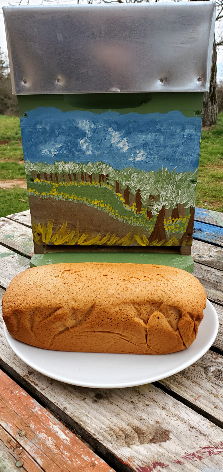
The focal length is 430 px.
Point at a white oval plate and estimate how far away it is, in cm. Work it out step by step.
Location: (115, 364)
Opposite edges: (32, 368), (207, 349)
Apparent size = √((207 − 32)² + (368 − 349)²) = 176 px
Real size ≈ 22.4 cm
Distance = focal length × real size ÷ apparent size = 430 × 22.4 ÷ 176 = 54.7 cm
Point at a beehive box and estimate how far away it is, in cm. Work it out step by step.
Location: (111, 119)
Opposite edges: (111, 7), (113, 245)
Apparent size = √((113 − 111)² + (245 − 7)²) = 238 px
Real size ≈ 37.3 cm
Distance = focal length × real size ÷ apparent size = 430 × 37.3 ÷ 238 = 67.4 cm
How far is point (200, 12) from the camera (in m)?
0.61
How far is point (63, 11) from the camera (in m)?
0.61
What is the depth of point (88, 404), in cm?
51.6
